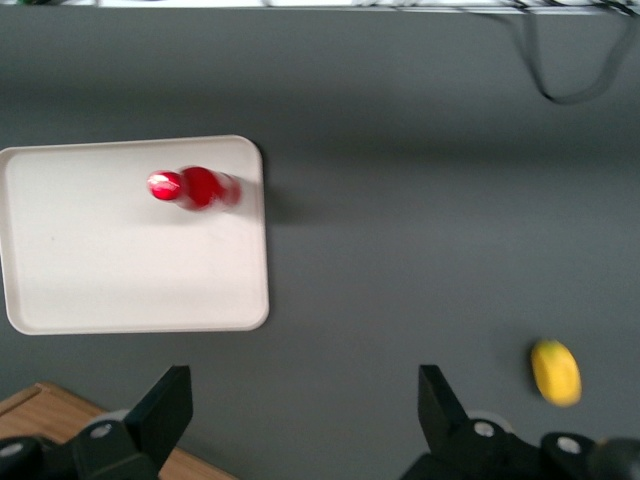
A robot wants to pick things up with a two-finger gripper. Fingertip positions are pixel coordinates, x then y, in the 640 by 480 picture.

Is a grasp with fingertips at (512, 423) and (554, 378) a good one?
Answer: No

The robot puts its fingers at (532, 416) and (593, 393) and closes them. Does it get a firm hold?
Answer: No

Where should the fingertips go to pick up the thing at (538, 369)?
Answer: [[539, 397], [565, 341]]

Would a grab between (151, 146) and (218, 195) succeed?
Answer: No

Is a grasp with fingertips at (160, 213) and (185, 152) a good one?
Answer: Yes

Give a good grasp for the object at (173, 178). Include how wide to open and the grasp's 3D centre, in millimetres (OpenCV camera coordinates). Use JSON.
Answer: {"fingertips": [[182, 216], [190, 161]], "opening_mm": 57, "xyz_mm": [-140, -52, 392]}

